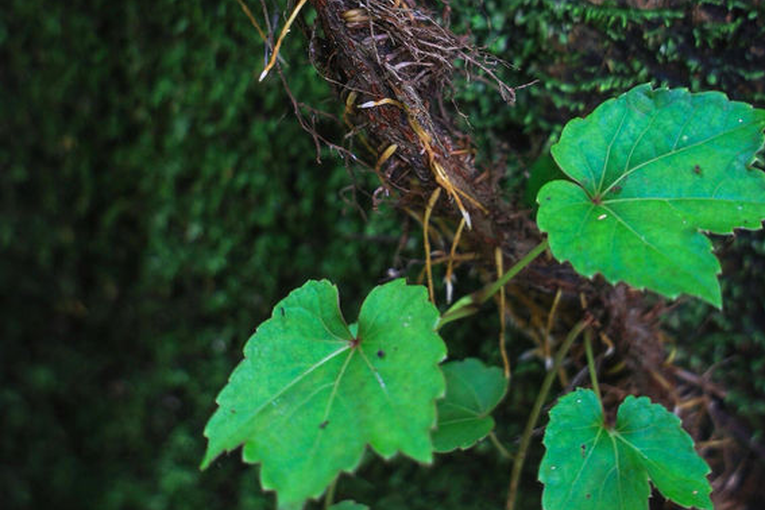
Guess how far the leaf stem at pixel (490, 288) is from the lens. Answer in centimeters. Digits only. 22.9
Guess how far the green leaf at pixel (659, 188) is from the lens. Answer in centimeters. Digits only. 20.4
